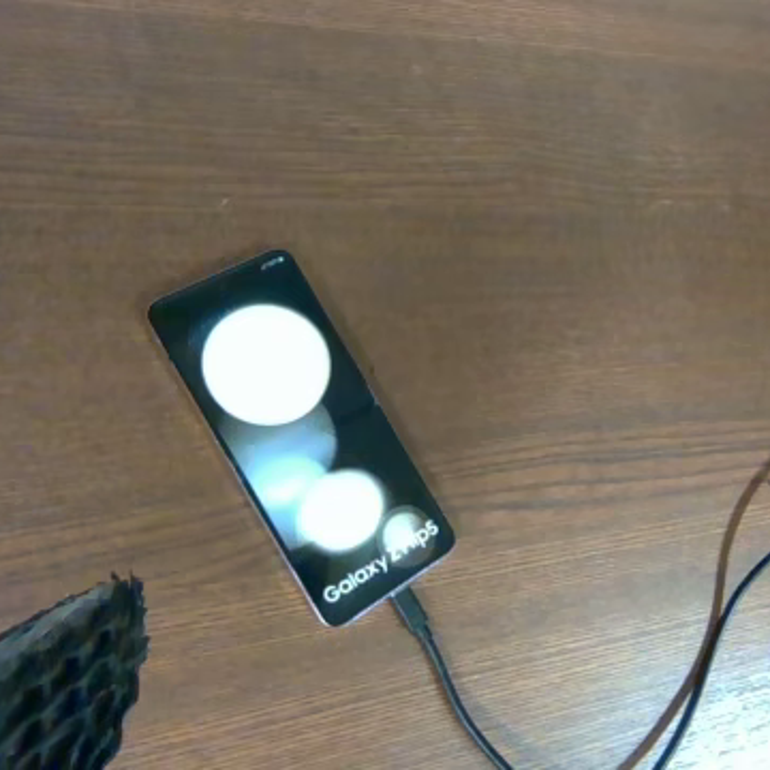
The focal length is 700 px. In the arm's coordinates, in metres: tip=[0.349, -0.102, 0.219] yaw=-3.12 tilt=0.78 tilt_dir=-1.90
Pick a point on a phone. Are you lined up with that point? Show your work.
Phone: at (270, 373)
Going straight down, the gripper lands at: (308, 591)
Gap right in the picture ~ -0.024 m
Gap up in the picture ~ 0.096 m
Picture right, in the arm's axes = (cos(yaw), sin(yaw)) = (cos(-3.12), sin(-3.12)) = (-1.000, -0.022)
Picture up, in the arm's axes = (-sin(yaw), cos(yaw)) = (0.022, -1.000)
Move = gap right * picture right + gap up * picture up = -0.024 * (-1.000, -0.022) + 0.096 * (0.022, -1.000) = (0.026, -0.095) m
Target = tip + move = (0.349, -0.102) + (0.026, -0.095) = (0.375, -0.197) m
Length of the move = sqrt(0.026**2 + (-0.095)**2) = 0.098 m
Lined up (within 0.02 m)? 0.098 >= 0.02, so no
